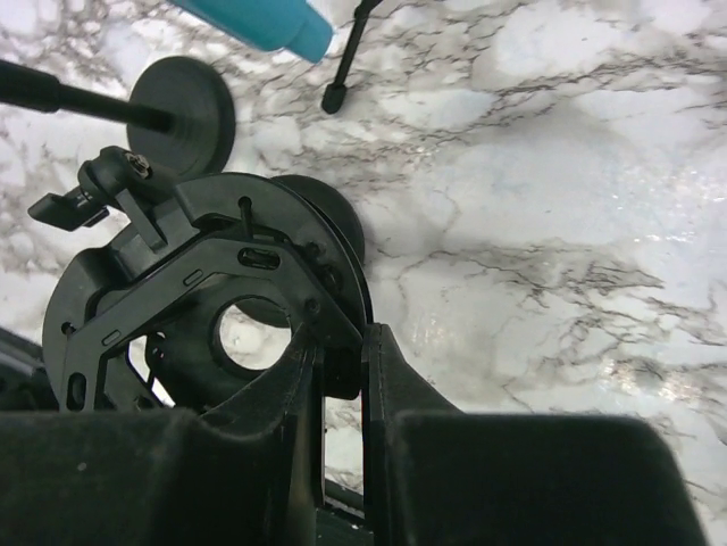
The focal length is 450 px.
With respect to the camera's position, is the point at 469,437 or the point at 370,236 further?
the point at 370,236

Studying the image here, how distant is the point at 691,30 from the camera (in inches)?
9.14

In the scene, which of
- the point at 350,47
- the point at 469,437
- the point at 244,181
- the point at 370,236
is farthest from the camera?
the point at 370,236

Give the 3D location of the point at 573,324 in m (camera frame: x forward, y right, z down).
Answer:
(0.272, 0.126, 0.030)

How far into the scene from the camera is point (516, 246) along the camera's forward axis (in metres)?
0.280

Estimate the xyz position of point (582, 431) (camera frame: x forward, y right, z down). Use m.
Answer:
(0.033, 0.016, 0.012)

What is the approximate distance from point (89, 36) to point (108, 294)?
399 millimetres

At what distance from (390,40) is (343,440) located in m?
0.294

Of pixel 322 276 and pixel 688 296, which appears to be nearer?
pixel 322 276

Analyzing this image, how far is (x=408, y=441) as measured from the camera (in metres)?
0.033

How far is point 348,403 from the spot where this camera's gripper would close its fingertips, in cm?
21.0

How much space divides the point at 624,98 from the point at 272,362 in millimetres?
306

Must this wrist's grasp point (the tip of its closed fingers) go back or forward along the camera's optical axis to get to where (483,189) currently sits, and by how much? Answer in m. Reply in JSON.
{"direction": "forward", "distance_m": 0.135}

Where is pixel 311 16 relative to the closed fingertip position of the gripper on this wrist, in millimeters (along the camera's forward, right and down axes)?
(24, -15, -121)

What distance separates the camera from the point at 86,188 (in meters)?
0.144

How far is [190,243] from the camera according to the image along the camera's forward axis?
0.139 metres

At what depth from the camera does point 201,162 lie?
35.8 centimetres

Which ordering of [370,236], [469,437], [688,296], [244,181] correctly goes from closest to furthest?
[469,437] < [244,181] < [688,296] < [370,236]

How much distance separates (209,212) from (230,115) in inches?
9.77

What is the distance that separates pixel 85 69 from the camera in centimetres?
42.0

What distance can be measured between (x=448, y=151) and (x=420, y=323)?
4.61 inches

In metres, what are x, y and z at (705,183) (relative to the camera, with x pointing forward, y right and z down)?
(0.237, 0.182, -0.049)

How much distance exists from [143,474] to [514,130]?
283mm

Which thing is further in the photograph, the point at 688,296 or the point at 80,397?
the point at 688,296

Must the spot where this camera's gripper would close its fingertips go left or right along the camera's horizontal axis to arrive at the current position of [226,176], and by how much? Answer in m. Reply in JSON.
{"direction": "left", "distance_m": 0.036}

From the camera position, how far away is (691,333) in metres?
0.247

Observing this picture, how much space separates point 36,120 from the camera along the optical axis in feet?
1.506
